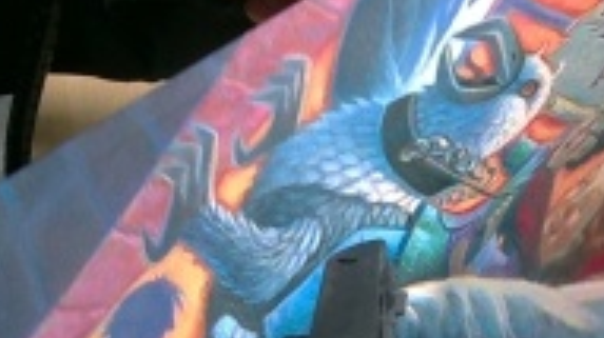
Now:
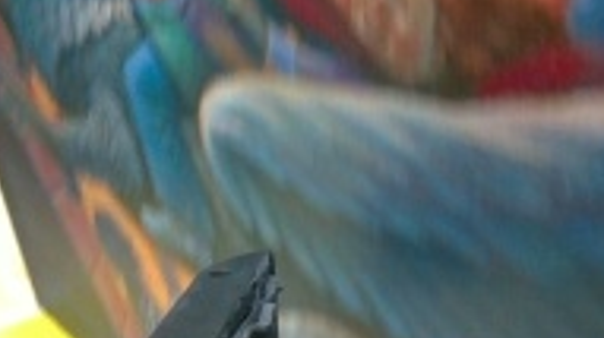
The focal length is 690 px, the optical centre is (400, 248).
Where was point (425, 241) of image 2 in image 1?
moved
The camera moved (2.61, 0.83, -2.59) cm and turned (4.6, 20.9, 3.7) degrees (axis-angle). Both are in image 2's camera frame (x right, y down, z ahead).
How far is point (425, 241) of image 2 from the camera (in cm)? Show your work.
Same point in image 1: it moved, so can't triangulate
Depth: about 10.1 cm
